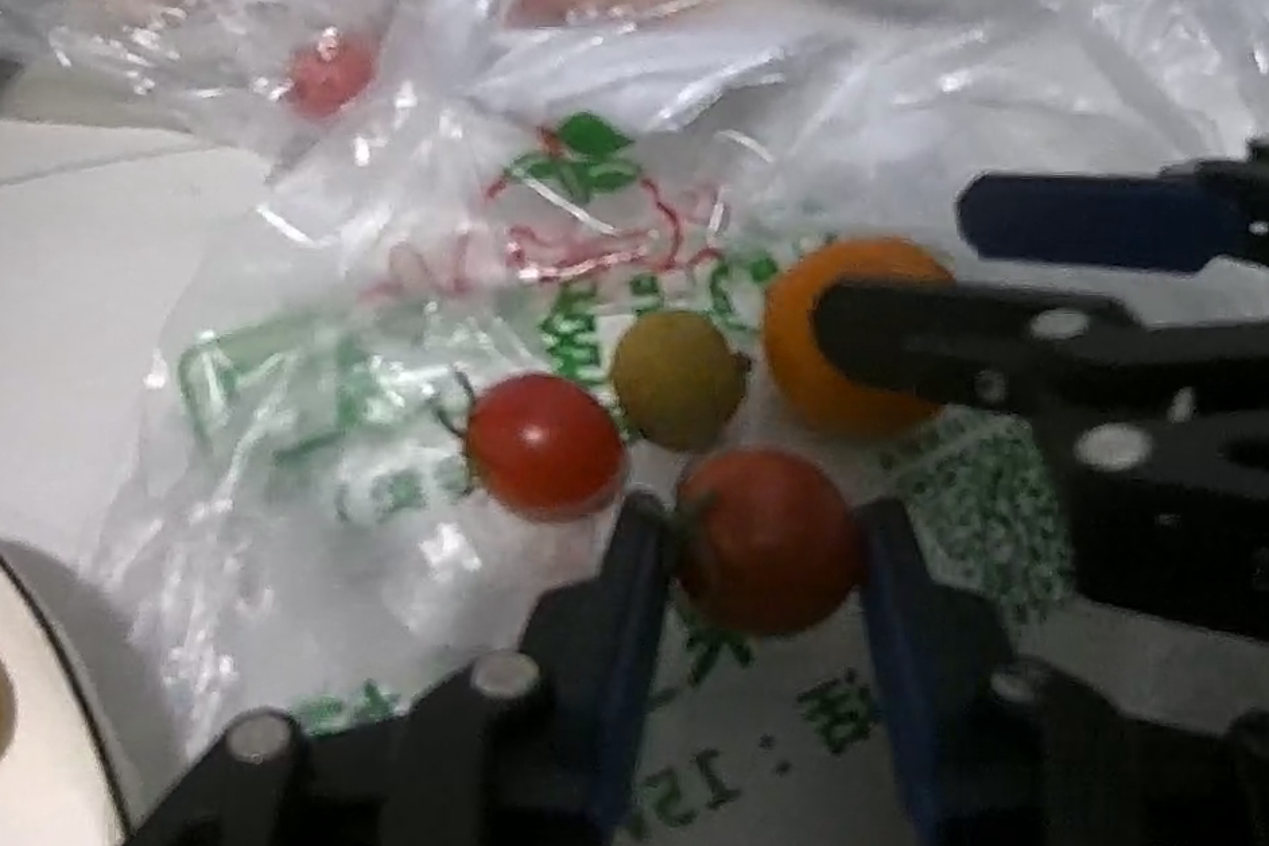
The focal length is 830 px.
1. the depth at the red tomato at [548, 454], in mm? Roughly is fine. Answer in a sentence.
Along the camera's viewing axis, the red tomato at [548, 454] is 140 mm out.
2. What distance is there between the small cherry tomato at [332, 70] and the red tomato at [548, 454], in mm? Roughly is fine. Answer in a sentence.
The direct distance between the small cherry tomato at [332, 70] and the red tomato at [548, 454] works out to 151 mm.
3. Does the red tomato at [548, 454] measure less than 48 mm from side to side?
Yes.
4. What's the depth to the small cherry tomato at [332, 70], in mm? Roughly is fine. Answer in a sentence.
The depth of the small cherry tomato at [332, 70] is 214 mm.
